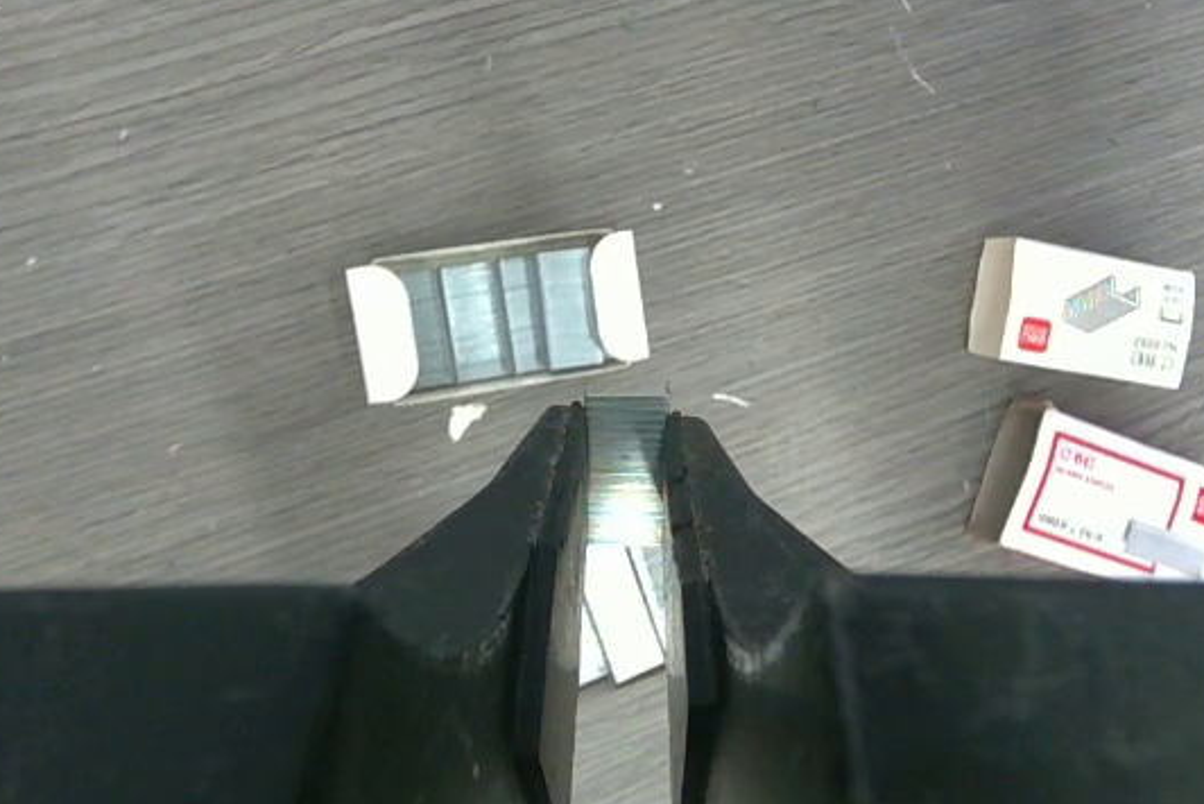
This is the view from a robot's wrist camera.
### Find the distance between the pale box at <1078, 311> and the camera.
24.7cm

### How wide is the pale box at <1078, 311> where the fingers would close on it?
3.0cm

### What's the biggest dimension of the pale box at <1078, 311>?
5.8cm

